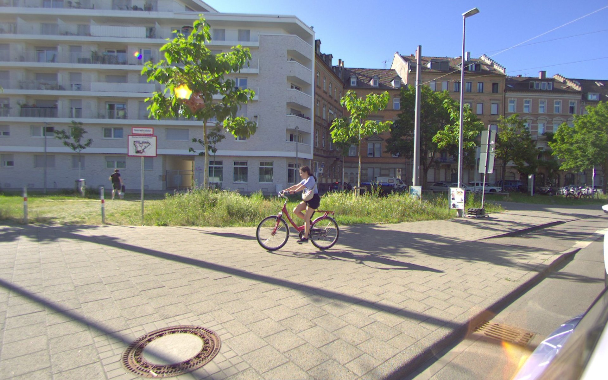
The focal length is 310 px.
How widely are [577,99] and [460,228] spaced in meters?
59.7

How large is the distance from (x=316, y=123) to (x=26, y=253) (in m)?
35.1

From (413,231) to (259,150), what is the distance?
2659cm

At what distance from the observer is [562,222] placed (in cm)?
1326

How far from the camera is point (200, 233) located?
7376 millimetres

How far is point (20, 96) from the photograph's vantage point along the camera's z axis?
33259 mm

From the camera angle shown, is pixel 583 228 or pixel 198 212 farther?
pixel 583 228

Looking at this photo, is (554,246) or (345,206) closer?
(554,246)

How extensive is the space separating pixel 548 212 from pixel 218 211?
17308mm

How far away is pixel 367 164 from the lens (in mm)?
49751

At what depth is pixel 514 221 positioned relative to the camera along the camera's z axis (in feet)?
40.9

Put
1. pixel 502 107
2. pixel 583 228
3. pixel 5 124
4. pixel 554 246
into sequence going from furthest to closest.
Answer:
pixel 502 107, pixel 5 124, pixel 583 228, pixel 554 246

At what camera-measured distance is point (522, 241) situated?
8504mm

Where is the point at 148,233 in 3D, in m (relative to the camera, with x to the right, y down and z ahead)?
(-3.44, 1.03, 7.13)

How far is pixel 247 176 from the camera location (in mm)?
34531

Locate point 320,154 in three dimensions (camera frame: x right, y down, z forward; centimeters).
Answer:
(256, -386, 3983)

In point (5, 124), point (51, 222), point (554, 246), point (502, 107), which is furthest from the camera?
point (502, 107)

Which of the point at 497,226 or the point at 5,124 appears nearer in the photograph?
the point at 497,226

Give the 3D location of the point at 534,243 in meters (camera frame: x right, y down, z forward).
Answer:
(6.06, 1.41, 8.12)

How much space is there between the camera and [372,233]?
839 centimetres

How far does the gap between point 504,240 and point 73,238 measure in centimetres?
1013

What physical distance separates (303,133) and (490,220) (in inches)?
1074

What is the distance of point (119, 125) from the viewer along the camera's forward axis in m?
33.6
